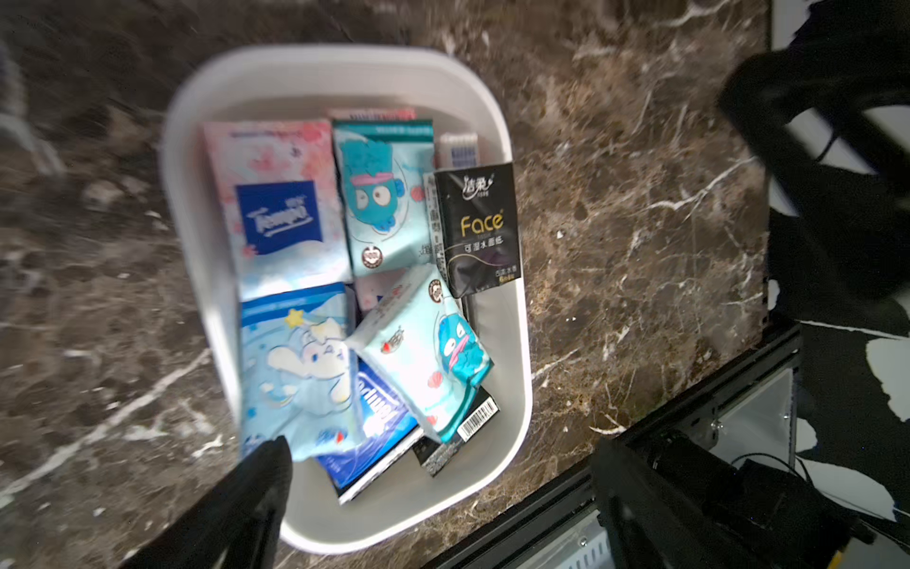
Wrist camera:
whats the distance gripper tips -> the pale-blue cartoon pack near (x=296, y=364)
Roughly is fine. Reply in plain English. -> The pale-blue cartoon pack near (x=296, y=364) is located 85 mm from the end effector's fingertips.
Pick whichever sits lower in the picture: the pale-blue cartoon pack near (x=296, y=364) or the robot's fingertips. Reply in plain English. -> In the picture, the robot's fingertips appear lower than the pale-blue cartoon pack near (x=296, y=364).
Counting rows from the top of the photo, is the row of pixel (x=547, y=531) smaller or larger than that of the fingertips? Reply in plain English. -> The row number is larger for pixel (x=547, y=531).
